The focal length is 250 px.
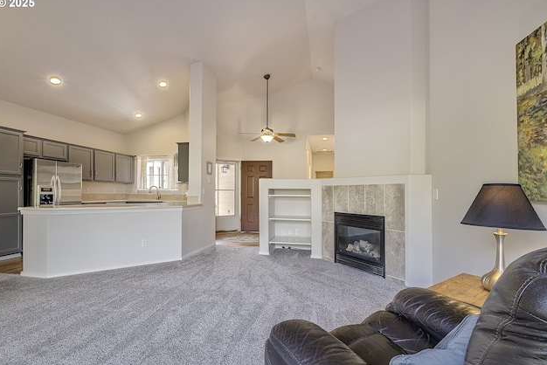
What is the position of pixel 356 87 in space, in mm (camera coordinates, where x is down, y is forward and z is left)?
(-1474, 3836, -1286)

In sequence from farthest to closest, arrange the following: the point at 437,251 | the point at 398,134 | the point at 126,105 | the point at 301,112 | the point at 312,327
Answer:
the point at 301,112
the point at 126,105
the point at 398,134
the point at 437,251
the point at 312,327

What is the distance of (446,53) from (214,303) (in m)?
3.59

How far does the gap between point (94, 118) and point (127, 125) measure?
825 millimetres

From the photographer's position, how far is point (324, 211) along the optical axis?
4.15m

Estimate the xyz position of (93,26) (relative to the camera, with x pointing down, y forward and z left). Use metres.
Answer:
(-2.14, 3.39, 2.47)

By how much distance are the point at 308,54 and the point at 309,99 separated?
1.43 metres

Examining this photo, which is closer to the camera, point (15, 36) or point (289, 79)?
point (15, 36)

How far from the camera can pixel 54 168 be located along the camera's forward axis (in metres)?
4.74

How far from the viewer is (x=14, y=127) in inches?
182

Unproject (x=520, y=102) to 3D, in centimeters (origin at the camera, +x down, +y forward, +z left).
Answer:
(-60, 184, -185)

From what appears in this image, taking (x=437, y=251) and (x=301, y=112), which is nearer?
(x=437, y=251)

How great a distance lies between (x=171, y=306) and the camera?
2467 millimetres

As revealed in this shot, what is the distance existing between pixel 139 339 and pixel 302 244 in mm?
3091

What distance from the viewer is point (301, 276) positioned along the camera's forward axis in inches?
132

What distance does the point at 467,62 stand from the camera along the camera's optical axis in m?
2.36

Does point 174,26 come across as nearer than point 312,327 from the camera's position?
No

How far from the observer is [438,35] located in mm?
2753

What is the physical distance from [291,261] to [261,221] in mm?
952

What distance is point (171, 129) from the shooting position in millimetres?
6896

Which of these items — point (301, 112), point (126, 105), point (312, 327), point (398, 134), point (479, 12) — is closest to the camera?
point (312, 327)

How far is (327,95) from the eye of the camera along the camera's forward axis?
651 centimetres

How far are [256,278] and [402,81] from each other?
129 inches
